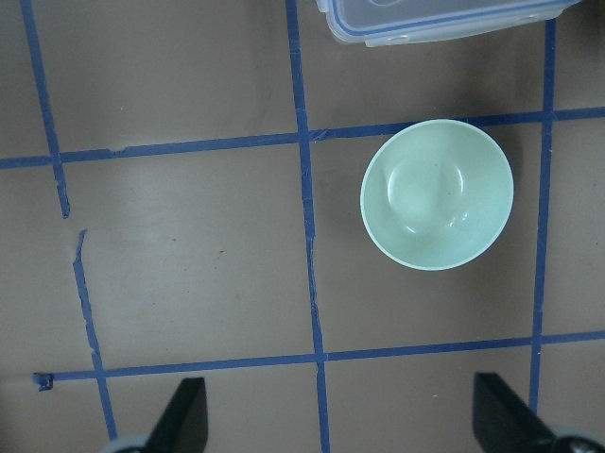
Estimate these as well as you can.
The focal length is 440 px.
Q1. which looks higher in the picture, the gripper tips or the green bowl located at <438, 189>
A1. the green bowl located at <438, 189>

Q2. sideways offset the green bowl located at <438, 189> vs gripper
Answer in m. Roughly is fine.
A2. 0.12 metres to the right

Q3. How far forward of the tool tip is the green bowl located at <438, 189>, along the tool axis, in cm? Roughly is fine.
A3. 29 centimetres

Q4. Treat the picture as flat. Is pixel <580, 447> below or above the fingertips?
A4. below

